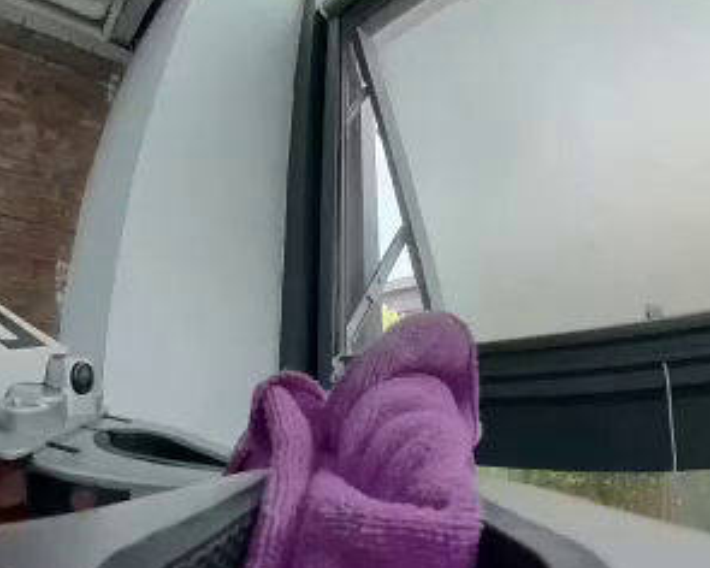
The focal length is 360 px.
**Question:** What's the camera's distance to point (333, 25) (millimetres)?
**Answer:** 652

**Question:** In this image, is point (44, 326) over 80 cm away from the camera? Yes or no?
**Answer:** yes

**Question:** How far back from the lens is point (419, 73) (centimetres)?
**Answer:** 65.3

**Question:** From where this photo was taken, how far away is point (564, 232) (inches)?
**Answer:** 19.8

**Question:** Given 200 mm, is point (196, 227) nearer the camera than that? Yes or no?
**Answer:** no

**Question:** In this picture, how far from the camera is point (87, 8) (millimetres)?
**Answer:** 1042

